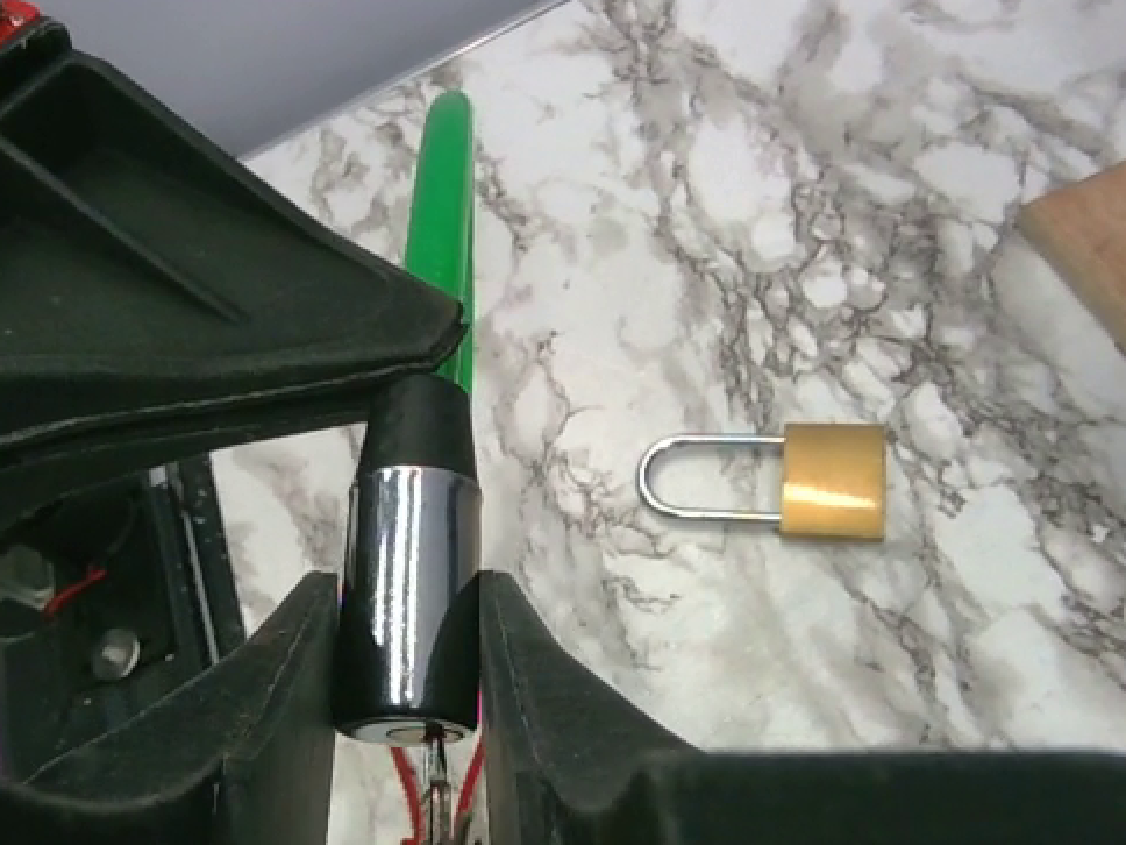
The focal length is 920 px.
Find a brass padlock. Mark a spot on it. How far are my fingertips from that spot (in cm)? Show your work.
Where the fingertips would meet: at (413, 594), depth ≈ 14.9 cm
Brass padlock: at (834, 462), depth ≈ 42.7 cm
Forward = object depth - fingertip depth = 42.7 - 14.9 = 27.8 cm
Right of the fingertips ≈ 18.6 cm
Down from the fingertips ≈ -2.5 cm
Distance = √(forward² + right² + down²) = √(27.8² + 18.6² + (-2.5)²) = 33.5 cm
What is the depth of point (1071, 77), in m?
0.486
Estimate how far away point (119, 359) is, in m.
0.137
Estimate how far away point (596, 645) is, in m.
0.442
